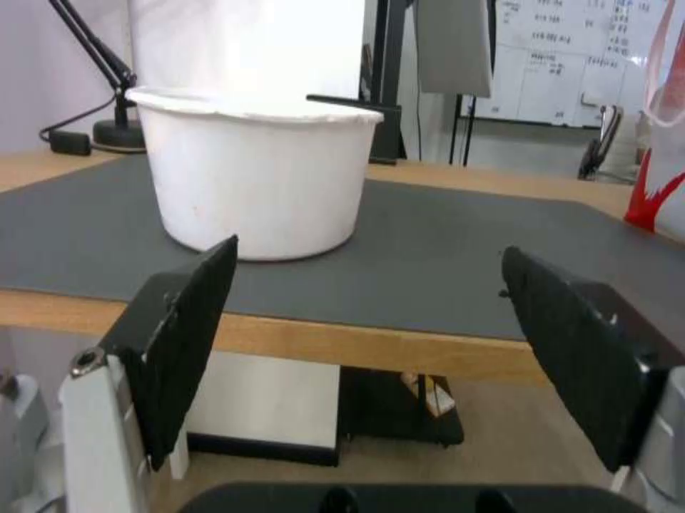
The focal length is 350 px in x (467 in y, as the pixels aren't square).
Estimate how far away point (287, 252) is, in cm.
30.1
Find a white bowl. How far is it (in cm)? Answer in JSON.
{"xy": [270, 172], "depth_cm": 26.5}
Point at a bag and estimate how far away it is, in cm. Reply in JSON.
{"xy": [657, 201], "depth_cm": 46.2}
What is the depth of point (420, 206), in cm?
49.9
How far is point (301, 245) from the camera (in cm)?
30.5
